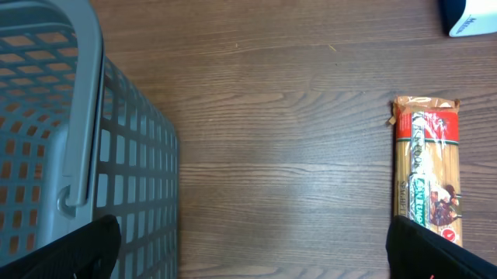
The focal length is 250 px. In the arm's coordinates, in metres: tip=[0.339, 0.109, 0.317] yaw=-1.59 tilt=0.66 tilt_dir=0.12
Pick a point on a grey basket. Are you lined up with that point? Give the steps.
Grey basket: pixel (88, 142)
Spot straight below the gripper: (270, 200)
Error right in the image ≈ -0.105 m
Error up in the image ≈ 0.044 m
Image right, in the arm's axes = (cos(yaw), sin(yaw)) = (cos(-1.59), sin(-1.59)) = (-0.019, -1.000)
Image up, in the arm's axes = (-sin(yaw), cos(yaw)) = (1.000, -0.019)
Move = error right × image right + error up × image up = -0.105 × (-0.019, -1.000) + 0.044 × (1.000, -0.019) = (0.046, 0.104) m
Goal = tip + move = (0.339, 0.109) + (0.046, 0.104) = (0.385, 0.213) m
Distance to move = √(0.046² + 0.104²) = 0.114 m
Lined up (within 0.02 m)? 0.114 ≥ 0.02, so no
